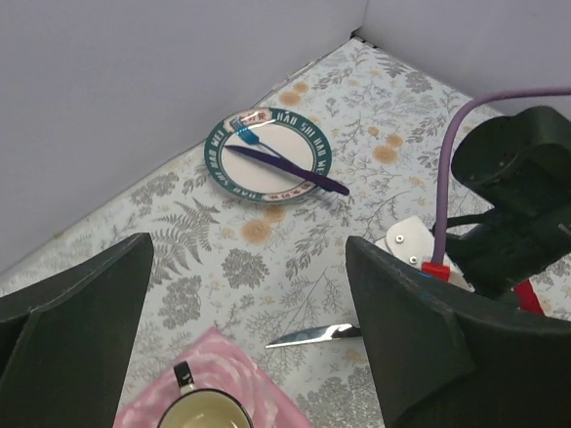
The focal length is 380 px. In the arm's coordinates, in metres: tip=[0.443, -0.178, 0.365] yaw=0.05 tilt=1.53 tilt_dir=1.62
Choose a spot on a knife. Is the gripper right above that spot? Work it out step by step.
Knife: at (331, 186)
Where the gripper would land: (242, 400)
Offset right in the image ~ 0.123 m
Offset up in the image ~ 0.270 m
Image right, in the arm's axes = (cos(yaw), sin(yaw)) = (cos(0.05), sin(0.05)) = (0.999, 0.050)
Image up, in the arm's axes = (-sin(yaw), cos(yaw)) = (-0.050, 0.999)
Move = offset right * image right + offset up * image up = 0.123 * (0.999, 0.050) + 0.270 * (-0.050, 0.999) = (0.109, 0.276) m
Goal = tip + move = (0.443, -0.178) + (0.109, 0.276) = (0.552, 0.098) m
Length of the move = sqrt(0.109**2 + 0.276**2) = 0.297 m
Lined up (within 0.02 m)? 0.297 >= 0.02, so no
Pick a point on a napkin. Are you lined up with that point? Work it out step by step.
Napkin: at (221, 364)
Where the gripper would land: (242, 400)
Offset right in the image ~ -0.024 m
Offset up in the image ~ 0.035 m
Image right, in the arm's axes = (cos(yaw), sin(yaw)) = (cos(0.05), sin(0.05)) = (0.999, 0.050)
Image up, in the arm's axes = (-sin(yaw), cos(yaw)) = (-0.050, 0.999)
Move = offset right * image right + offset up * image up = -0.024 * (0.999, 0.050) + 0.035 * (-0.050, 0.999) = (-0.026, 0.034) m
Goal = tip + move = (0.443, -0.178) + (-0.026, 0.034) = (0.417, -0.144) m
Length of the move = sqrt((-0.026)**2 + 0.034**2) = 0.043 m
Lined up (within 0.02 m)? 0.043 >= 0.02, so no
